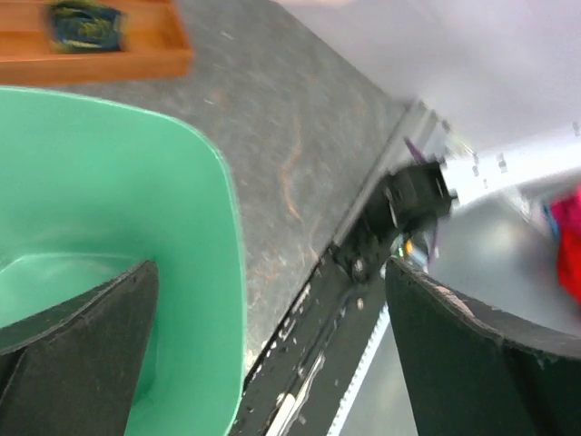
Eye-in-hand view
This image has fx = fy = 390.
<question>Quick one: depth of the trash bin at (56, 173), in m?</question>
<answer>0.282 metres</answer>
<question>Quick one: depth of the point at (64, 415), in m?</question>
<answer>0.080 metres</answer>
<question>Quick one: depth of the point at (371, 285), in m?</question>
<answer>0.563 metres</answer>
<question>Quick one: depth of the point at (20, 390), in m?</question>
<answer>0.066 metres</answer>
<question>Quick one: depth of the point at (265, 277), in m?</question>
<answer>0.507 metres</answer>
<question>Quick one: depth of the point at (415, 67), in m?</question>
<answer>0.719 metres</answer>
